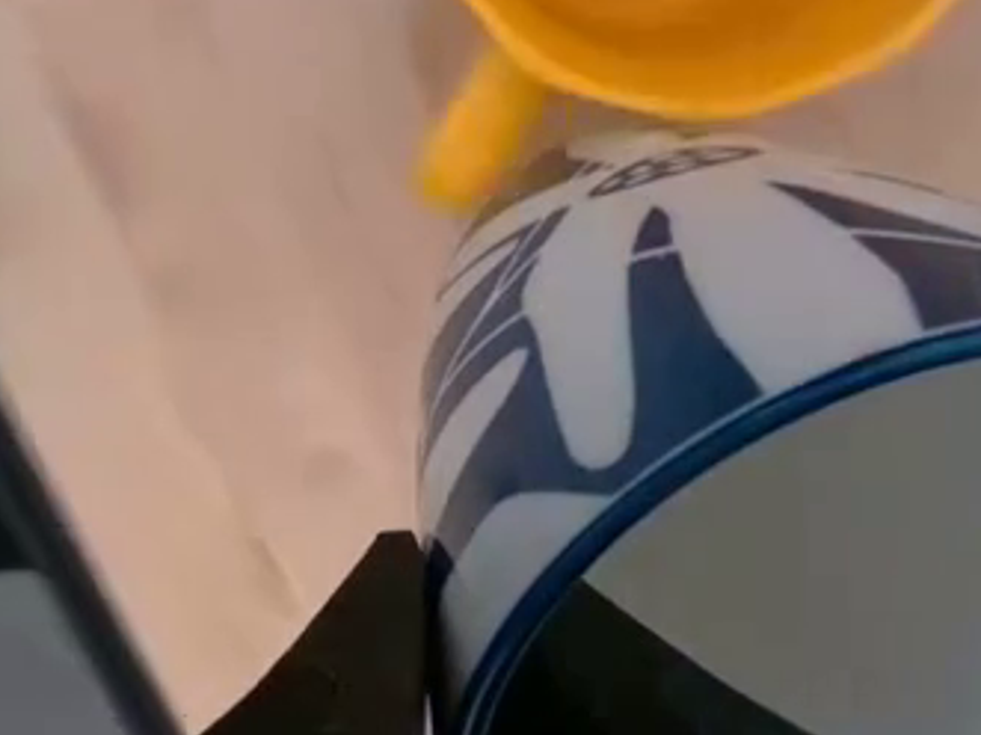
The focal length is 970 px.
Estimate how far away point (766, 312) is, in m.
0.081
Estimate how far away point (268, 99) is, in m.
0.241
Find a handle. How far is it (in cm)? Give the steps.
Pixel: (490, 117)
Edge pixels: (444, 113), (518, 158)
Size in the image = sqrt((518 - 444)^2 + (158 - 113)^2) = 87 px
Real size ≈ 1.5 cm
Depth = focal length * real size / size in the image = 970 * 1.5 / 87 = 16.7 cm
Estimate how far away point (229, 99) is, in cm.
24.2
